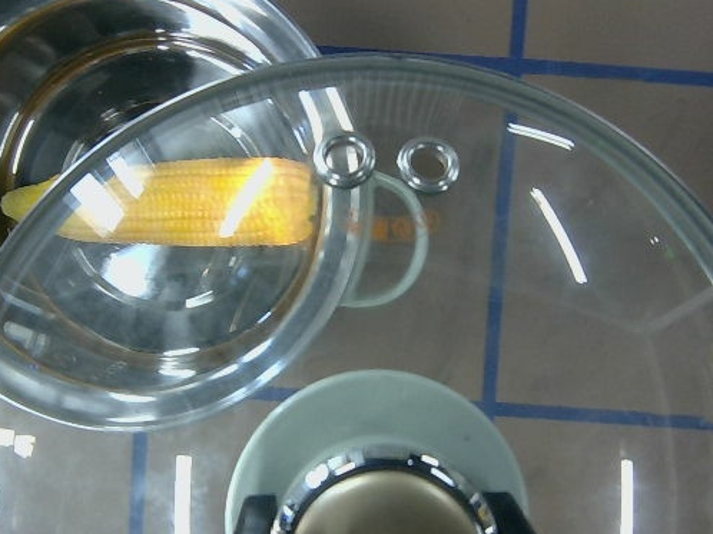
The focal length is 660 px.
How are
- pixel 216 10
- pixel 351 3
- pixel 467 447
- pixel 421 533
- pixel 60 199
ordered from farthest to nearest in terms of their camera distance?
pixel 351 3 > pixel 216 10 > pixel 60 199 > pixel 467 447 > pixel 421 533

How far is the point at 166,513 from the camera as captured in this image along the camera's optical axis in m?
0.215

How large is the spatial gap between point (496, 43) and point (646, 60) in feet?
0.345

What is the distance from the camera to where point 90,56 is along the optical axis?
38.4 centimetres

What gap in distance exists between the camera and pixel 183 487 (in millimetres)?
218

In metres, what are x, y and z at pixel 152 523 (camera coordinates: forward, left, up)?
(0.212, 0.067, -0.084)

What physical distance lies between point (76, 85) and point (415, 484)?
1.143 ft

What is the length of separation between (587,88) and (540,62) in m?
0.037

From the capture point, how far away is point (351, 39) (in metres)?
0.460

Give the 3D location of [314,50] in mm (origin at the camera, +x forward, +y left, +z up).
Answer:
(345, 22, 112)

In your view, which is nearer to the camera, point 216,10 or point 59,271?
point 59,271

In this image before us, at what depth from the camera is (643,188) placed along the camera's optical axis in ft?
0.685

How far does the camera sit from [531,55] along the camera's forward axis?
0.466 metres

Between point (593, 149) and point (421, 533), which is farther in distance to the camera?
point (593, 149)

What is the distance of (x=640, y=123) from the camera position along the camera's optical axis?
470 millimetres

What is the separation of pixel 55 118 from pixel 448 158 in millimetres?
280

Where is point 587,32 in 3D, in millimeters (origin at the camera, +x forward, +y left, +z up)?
(466, -159, 162)

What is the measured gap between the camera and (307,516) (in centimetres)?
13.4

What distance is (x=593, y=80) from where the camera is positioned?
468 millimetres

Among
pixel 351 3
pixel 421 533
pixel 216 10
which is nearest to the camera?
pixel 421 533

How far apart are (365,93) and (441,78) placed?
0.078 ft

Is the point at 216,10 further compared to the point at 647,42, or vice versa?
the point at 647,42

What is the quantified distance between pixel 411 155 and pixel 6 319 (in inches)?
5.43
